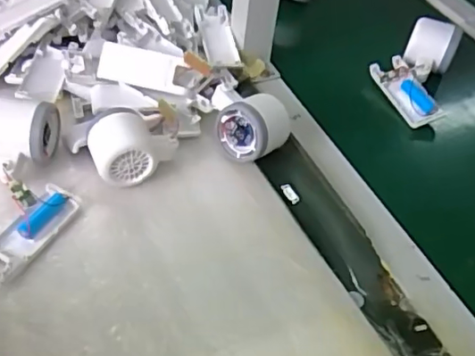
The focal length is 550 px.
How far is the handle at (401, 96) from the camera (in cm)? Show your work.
Edge pixels: (392, 57), (430, 123)
Physical size ≈ 8.8 cm
Size in pixels = √((430 - 392)² + (123 - 57)²) = 76 px
Depth = focal length · physical size / size in pixels = 550 · 8.8 / 76 = 63.7 cm
